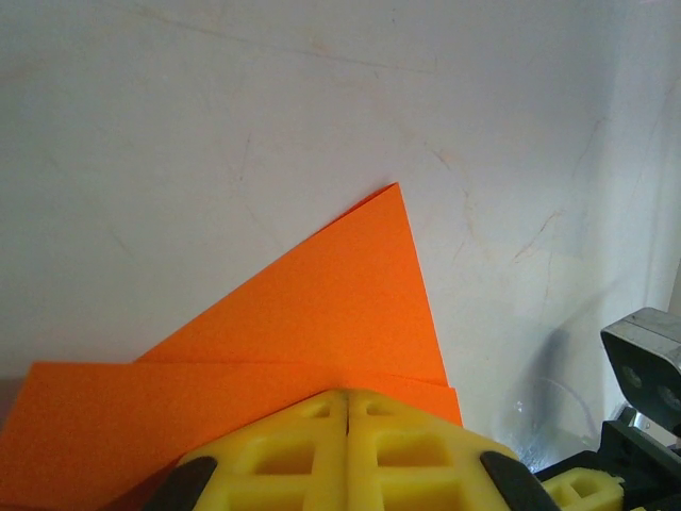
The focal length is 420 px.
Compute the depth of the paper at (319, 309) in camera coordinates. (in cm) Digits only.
8.5

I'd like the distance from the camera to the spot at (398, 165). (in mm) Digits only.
93

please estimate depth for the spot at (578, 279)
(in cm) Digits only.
21.1

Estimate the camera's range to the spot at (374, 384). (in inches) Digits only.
4.0

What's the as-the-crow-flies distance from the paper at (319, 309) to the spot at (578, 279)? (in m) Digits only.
0.178

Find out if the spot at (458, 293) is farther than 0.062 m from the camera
Yes

